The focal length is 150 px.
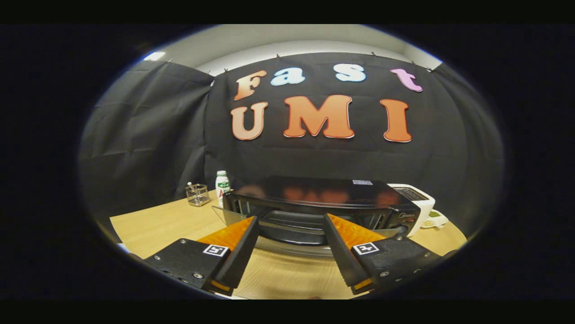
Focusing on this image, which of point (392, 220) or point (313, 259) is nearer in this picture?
point (392, 220)

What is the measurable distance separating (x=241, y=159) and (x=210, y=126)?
16.03 inches

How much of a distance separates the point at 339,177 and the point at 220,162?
700mm

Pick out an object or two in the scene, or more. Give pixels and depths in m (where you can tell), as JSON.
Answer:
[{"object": "white toaster", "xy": [420, 198]}, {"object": "black toaster oven", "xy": [314, 191]}, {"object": "wire rack", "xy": [292, 222]}, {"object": "green label", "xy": [222, 184], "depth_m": 0.423}, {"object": "small dish", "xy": [435, 219]}, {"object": "wooden table", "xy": [152, 225]}]

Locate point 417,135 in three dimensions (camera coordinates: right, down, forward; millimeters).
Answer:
(534, -192, 465)

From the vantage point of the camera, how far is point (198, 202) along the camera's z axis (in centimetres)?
43.5

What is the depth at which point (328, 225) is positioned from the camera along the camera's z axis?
122 millimetres

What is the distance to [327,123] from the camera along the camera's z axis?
58.0cm

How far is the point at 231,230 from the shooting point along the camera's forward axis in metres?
0.105

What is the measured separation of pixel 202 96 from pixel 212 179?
80.4cm

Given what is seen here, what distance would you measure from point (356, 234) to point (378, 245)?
0.031 metres

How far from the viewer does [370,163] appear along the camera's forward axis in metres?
0.552

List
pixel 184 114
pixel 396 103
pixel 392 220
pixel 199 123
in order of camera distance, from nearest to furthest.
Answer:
pixel 392 220 → pixel 396 103 → pixel 184 114 → pixel 199 123

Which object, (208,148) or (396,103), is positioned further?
(208,148)

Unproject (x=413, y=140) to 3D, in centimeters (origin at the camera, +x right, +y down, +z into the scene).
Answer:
(51.0, -16.0, 47.5)

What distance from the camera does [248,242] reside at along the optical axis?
9.4cm

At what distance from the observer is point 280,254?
0.212m

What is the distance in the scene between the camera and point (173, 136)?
649mm
